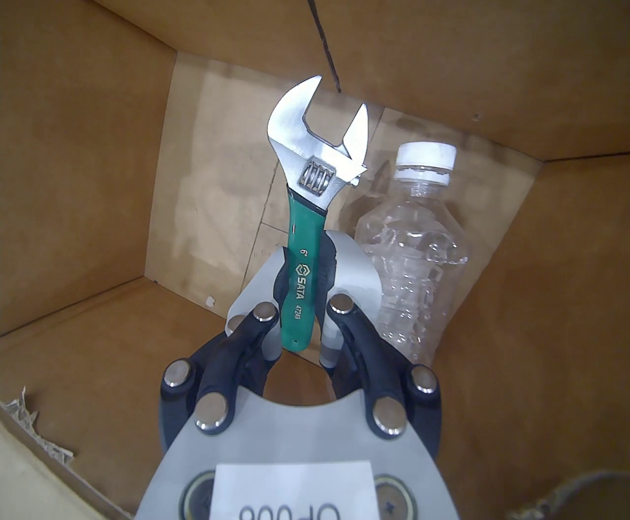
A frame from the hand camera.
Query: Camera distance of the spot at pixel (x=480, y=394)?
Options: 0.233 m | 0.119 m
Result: 0.119 m
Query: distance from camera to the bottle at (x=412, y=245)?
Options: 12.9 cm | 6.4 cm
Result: 12.9 cm
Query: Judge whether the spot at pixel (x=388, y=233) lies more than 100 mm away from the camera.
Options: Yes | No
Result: Yes
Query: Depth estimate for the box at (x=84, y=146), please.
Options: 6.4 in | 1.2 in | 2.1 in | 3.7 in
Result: 6.4 in
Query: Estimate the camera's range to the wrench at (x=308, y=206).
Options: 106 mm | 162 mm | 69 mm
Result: 106 mm
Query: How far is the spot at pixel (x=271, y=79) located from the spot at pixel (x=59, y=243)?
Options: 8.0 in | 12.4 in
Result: 8.0 in
